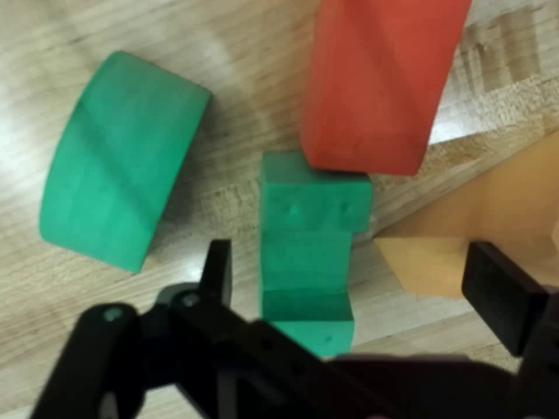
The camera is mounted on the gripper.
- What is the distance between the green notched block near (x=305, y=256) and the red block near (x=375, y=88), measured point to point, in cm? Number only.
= 7.0
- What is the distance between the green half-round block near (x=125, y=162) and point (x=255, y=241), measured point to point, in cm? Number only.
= 7.3
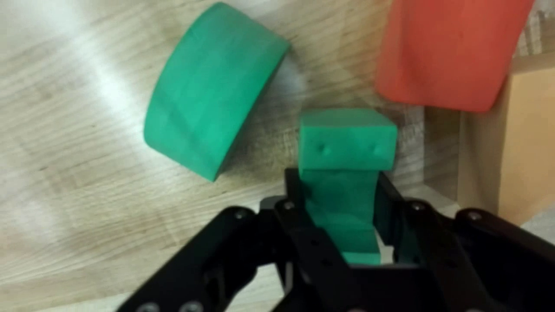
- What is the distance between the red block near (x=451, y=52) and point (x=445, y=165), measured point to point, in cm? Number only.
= 7.1
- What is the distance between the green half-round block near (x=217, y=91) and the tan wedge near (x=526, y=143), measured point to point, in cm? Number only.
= 11.6
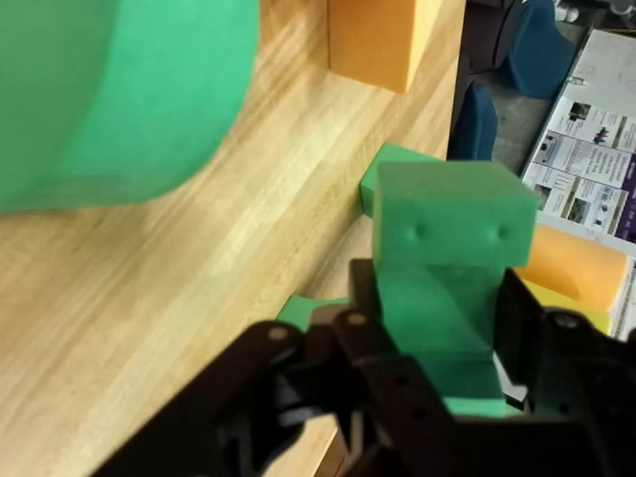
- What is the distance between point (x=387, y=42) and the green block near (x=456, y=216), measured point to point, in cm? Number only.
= 9.3
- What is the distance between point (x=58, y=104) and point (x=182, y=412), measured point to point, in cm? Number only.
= 5.6
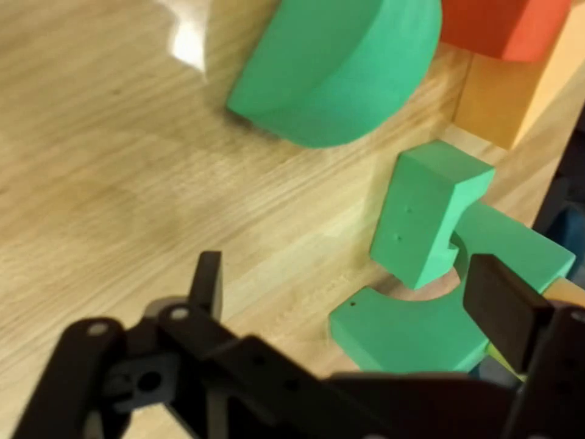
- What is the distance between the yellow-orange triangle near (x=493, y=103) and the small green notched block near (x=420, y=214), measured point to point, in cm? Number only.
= 6.8
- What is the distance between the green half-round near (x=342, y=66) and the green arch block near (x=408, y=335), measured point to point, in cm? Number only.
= 19.9
